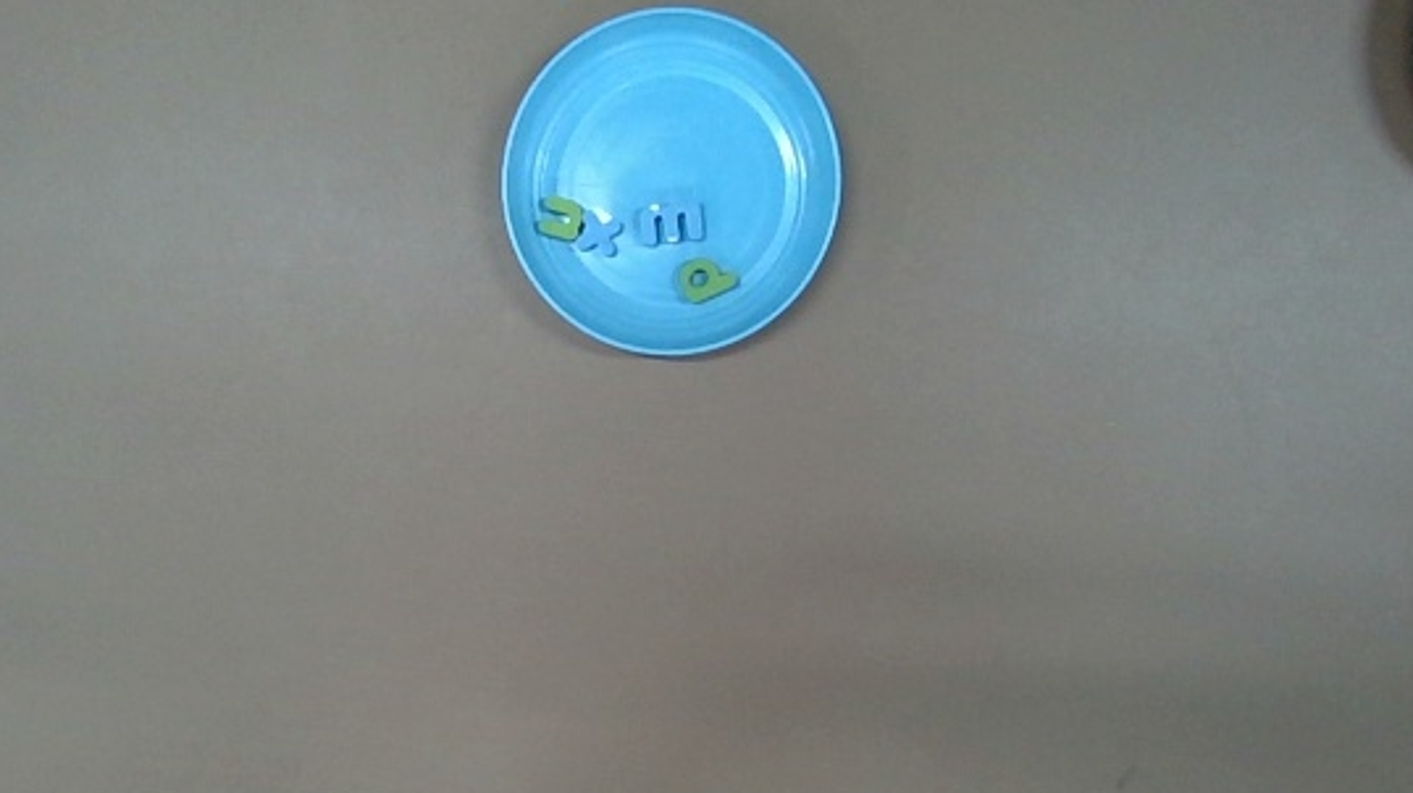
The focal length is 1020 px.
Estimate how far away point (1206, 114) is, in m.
0.608
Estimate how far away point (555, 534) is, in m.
0.655
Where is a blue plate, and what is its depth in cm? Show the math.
Position in the image: (673, 156)
Edge pixels: (671, 9), (671, 355)
Apparent size = 355 - 9 = 346 px
True size ≈ 20.1 cm
Distance from the camera = focal length × true size / apparent size = 1020 × 20.1 / 346 = 59.3 cm
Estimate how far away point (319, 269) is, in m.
0.637
